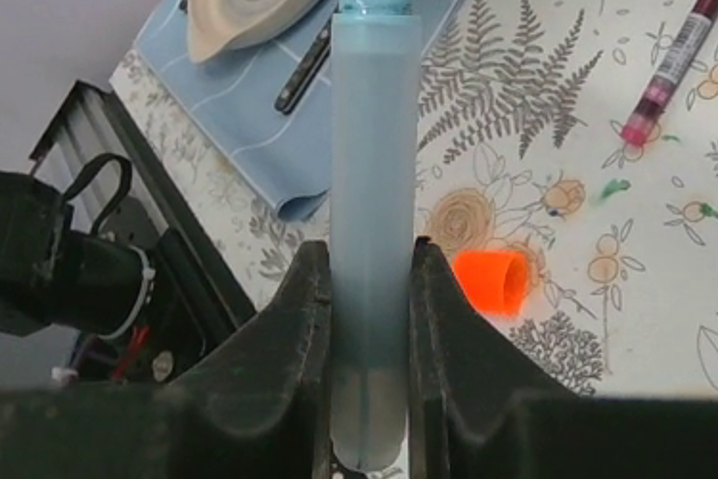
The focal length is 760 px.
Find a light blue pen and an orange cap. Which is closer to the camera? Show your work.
Light blue pen: pixel (376, 31), depth ~ 11.4 cm
Orange cap: pixel (491, 276), depth ~ 32.1 cm
Depths: 11.4 < 32.1
Answer: light blue pen
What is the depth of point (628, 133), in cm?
31.0
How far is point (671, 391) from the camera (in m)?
0.27
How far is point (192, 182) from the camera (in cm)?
54.1
